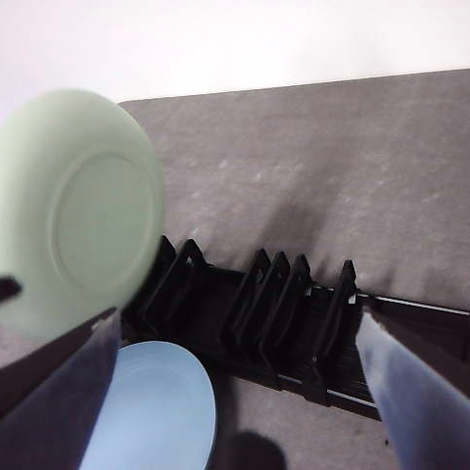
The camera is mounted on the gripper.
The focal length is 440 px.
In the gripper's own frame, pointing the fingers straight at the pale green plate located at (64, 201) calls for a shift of 129 mm to the left and 23 mm down.
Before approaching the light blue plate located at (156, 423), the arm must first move 86 mm to the left and 274 mm down.
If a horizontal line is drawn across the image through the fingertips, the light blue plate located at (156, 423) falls below it.
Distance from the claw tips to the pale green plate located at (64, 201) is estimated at 237 mm.
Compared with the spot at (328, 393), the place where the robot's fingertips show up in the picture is higher.
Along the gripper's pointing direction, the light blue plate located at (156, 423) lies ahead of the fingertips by 238 mm.
